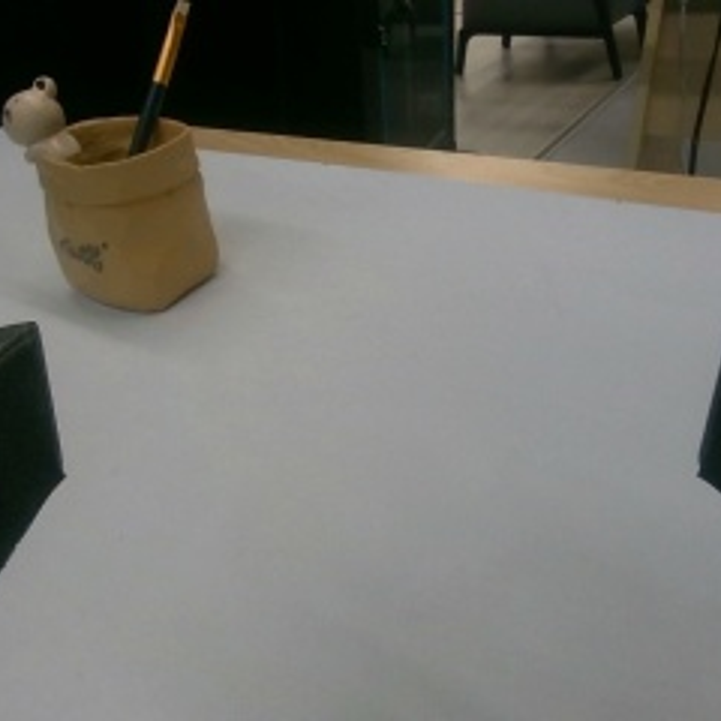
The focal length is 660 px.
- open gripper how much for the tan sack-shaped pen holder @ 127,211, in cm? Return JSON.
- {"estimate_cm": 7.8}
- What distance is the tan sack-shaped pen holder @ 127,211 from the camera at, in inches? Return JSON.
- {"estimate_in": 11.6}
